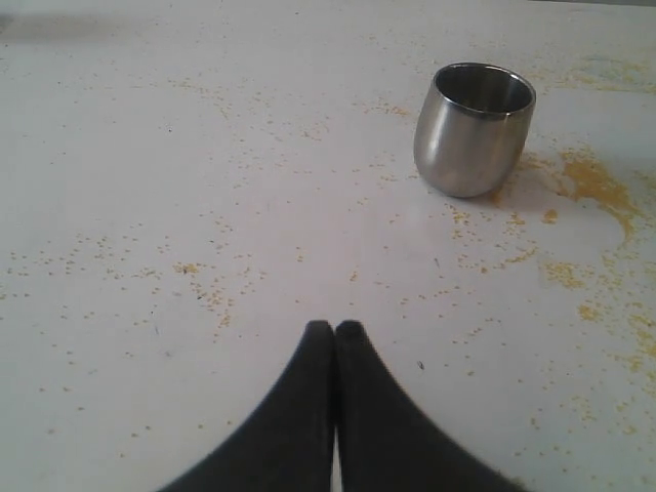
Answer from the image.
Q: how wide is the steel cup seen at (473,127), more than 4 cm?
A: yep
